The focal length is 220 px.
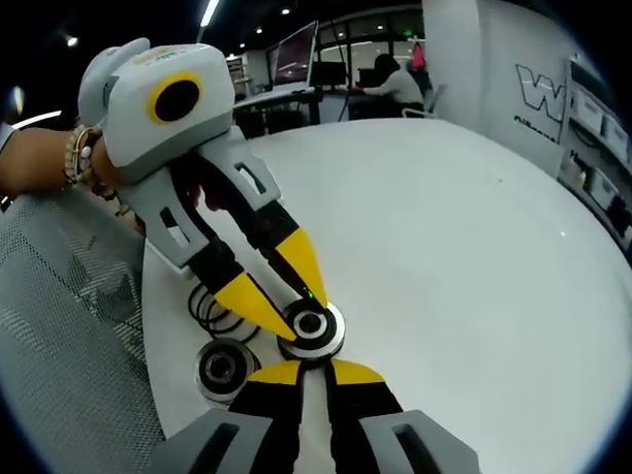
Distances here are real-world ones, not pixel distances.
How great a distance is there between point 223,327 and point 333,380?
95 mm

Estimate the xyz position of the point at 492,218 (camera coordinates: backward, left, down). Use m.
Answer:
(-0.225, -0.238, -0.030)

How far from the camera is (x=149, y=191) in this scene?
0.089m

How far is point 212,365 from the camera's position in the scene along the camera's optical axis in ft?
0.327

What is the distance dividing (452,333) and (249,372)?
0.138 metres

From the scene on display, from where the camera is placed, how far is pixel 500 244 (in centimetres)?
18.8

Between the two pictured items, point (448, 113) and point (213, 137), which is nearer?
point (213, 137)

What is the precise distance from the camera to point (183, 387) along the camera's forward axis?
0.330ft

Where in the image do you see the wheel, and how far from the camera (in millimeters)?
[313,328], 121 millimeters

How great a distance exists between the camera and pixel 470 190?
281 millimetres

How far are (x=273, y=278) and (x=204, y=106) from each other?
13.4 cm

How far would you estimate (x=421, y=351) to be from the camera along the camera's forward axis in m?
0.117

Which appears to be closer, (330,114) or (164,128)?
(164,128)

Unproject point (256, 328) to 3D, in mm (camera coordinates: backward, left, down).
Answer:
(-137, 41, 63)

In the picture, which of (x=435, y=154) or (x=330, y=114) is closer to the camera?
(x=435, y=154)

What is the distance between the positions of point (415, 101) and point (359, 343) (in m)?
2.186

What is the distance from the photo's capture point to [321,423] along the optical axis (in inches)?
3.50

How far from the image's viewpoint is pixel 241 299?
0.333ft
